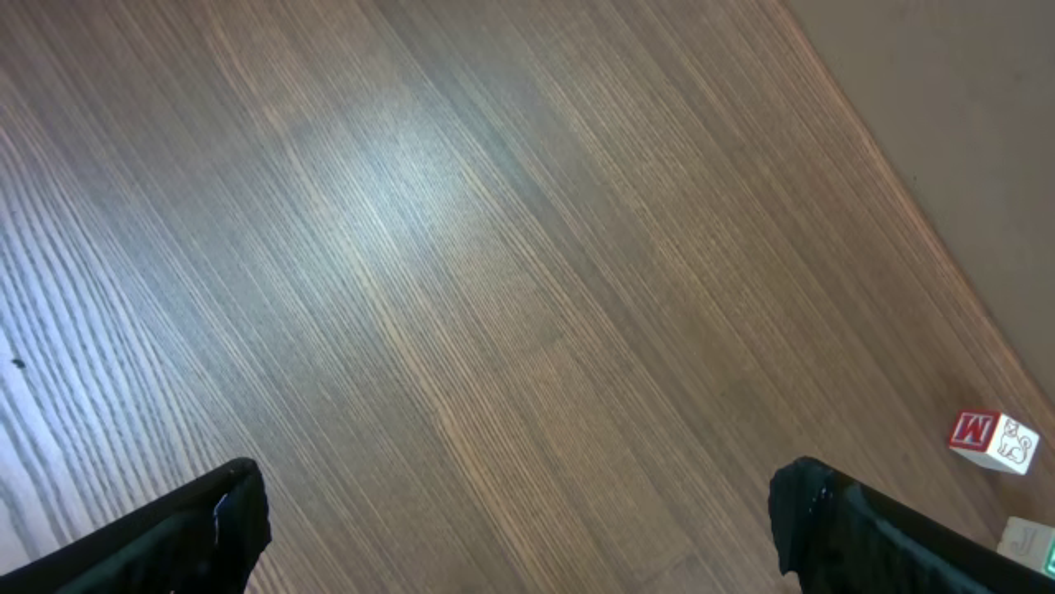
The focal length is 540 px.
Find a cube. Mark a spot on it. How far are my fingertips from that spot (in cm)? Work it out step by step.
Where the fingertips would meet: pixel (522, 488), depth ≈ 9.5 cm
Cube: pixel (991, 438), depth ≈ 34.9 cm
Ahead = object depth - fingertip depth = 34.9 - 9.5 = 25.4 cm
Right of the fingertips ≈ 30.6 cm
Down from the fingertips ≈ 5.8 cm
Total distance = √(ahead² + right² + down²) = √(25.4² + 30.6² + 5.8²) = 40.2 cm
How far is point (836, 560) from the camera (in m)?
0.081
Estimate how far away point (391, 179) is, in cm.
35.6
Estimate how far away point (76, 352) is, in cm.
31.9
